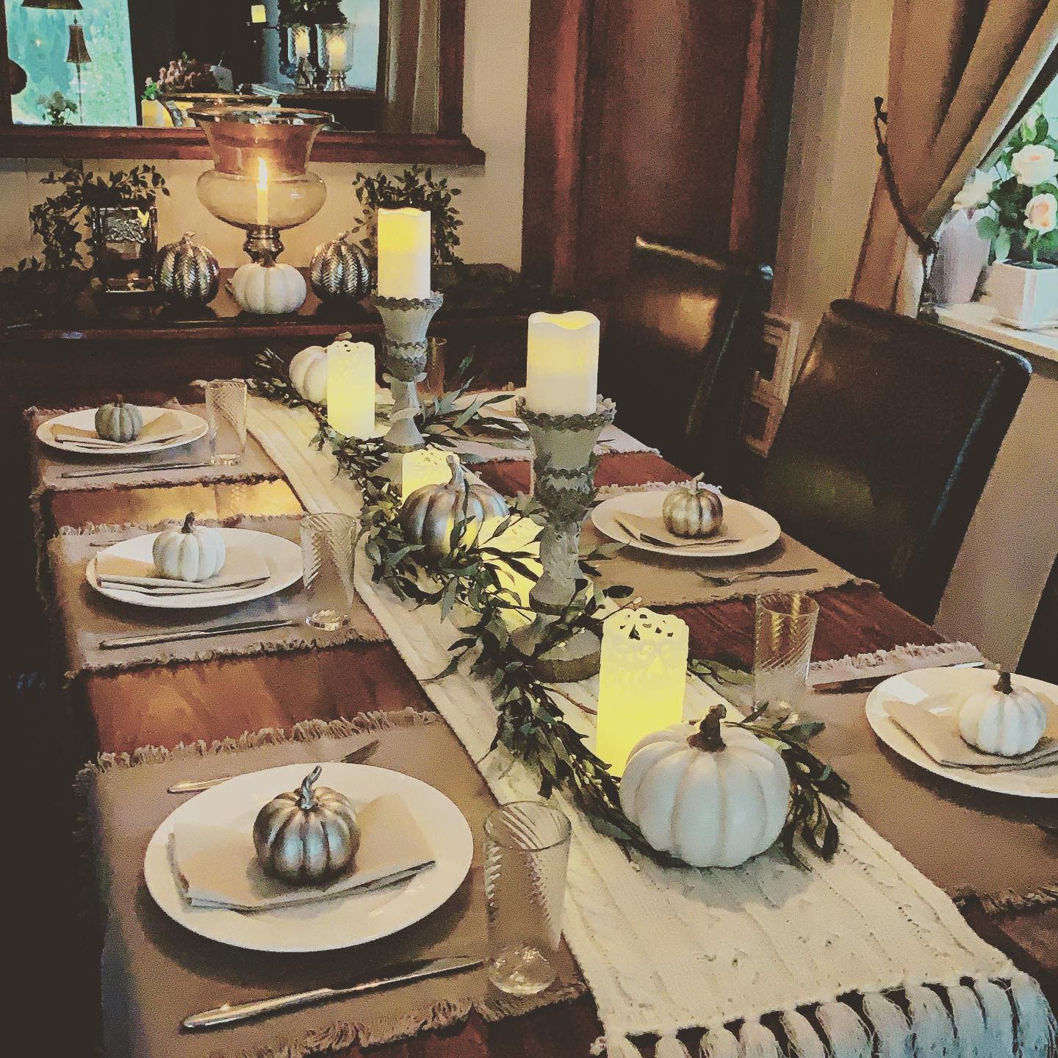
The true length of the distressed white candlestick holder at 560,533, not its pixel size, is 27 centimeters.
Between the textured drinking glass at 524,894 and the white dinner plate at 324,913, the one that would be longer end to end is the white dinner plate.
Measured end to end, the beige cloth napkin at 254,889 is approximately 21 centimeters.
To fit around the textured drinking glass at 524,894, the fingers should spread 6 centimeters.
